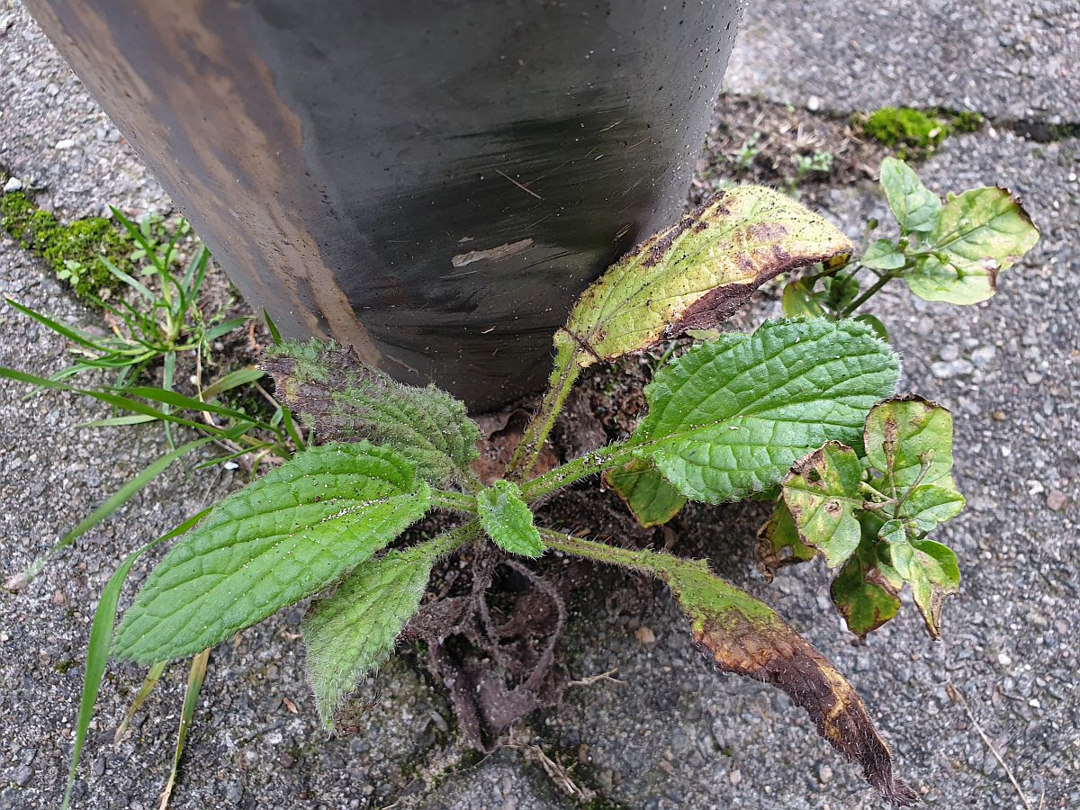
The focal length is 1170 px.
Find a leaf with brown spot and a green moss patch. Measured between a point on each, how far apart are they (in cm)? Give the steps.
Leaf with brown spot: pixel (697, 272), depth ≈ 27.4 cm
Green moss patch: pixel (916, 128), depth ≈ 39.1 cm
Difference across the image ≈ 10.8 cm
Depth difference = 39.1 - 27.4 = 11.7 cm
Straight-line distance = √(difference across the image² + depth difference²) = √(10.8² + 11.7²) = 15.9 cm
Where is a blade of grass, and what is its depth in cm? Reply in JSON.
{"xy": [104, 509], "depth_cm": 24.5}
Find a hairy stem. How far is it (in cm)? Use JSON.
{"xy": [545, 411], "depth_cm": 30.7}
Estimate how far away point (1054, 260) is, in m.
0.377
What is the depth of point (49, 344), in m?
0.353
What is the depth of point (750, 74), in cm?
40.0
